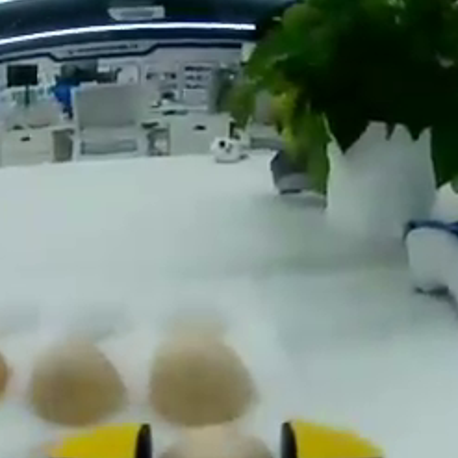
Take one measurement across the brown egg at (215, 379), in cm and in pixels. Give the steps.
True span ≈ 3.6 cm
Edges: (151, 379), (251, 379)
Span in pixels = 251 - 151 = 100 px
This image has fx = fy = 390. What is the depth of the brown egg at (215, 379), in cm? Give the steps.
Distance = focal length × true span / span in pixels = 390 × 3.6 / 100 = 14.0 cm
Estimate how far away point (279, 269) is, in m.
0.32
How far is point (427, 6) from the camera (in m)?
0.24
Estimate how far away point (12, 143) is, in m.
2.20
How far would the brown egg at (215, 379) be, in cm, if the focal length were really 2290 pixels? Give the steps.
Distance = focal length × true span / span in pixels = 2290 × 3.6 / 100 = 82.4 cm
